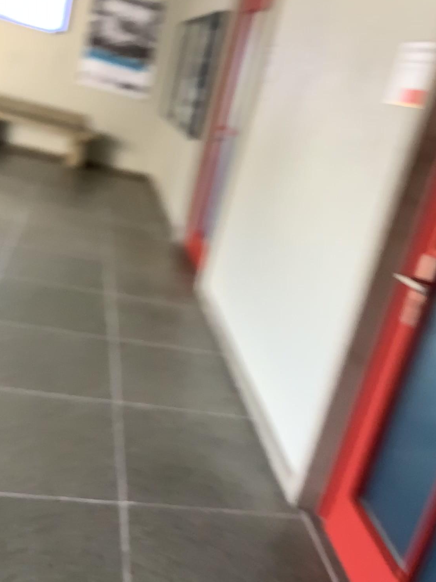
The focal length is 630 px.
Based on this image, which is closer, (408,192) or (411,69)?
(408,192)

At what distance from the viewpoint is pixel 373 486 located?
2.61 meters

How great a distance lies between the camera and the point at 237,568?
2019 millimetres

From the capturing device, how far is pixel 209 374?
3.30m

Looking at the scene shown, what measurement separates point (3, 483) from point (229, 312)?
6.47 feet

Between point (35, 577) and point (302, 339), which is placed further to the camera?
point (302, 339)

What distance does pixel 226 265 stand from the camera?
13.8 ft

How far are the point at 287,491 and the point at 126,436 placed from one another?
68 cm

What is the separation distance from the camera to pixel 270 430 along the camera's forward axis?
9.26ft

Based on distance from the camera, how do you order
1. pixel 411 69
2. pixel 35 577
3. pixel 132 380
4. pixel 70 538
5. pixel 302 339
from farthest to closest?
pixel 132 380 → pixel 302 339 → pixel 411 69 → pixel 70 538 → pixel 35 577

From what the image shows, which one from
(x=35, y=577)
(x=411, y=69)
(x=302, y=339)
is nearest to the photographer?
(x=35, y=577)

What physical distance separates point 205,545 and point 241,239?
7.31 feet

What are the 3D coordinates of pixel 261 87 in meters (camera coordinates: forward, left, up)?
(4.20, -0.29, 1.36)

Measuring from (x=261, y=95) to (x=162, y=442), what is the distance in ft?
8.20

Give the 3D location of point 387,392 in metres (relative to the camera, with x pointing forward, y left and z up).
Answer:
(2.11, -0.57, -0.34)

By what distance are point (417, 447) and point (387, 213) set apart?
880mm

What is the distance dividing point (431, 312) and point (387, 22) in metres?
1.19

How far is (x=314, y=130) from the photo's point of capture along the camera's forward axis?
3019 mm

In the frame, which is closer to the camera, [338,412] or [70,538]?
[70,538]

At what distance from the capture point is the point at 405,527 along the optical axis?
97.5 inches

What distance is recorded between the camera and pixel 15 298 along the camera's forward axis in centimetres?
359

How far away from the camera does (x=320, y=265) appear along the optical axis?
8.75 ft

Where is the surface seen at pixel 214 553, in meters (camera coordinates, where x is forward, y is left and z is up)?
(2.05, 0.01, -0.85)
